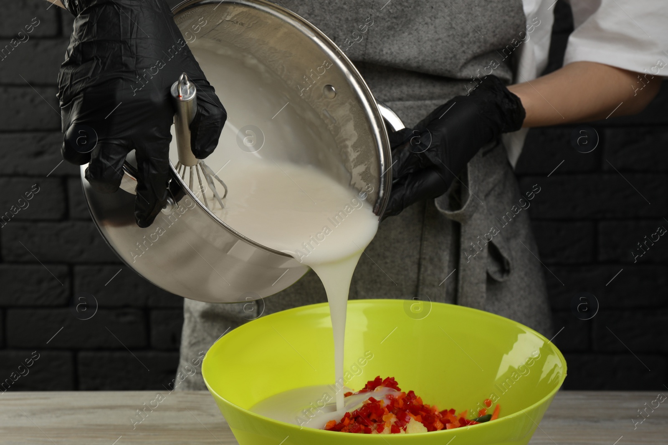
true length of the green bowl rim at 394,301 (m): 0.289
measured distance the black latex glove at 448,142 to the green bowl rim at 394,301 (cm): 14.7
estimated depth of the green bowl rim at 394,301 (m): 0.736
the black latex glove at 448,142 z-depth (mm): 784
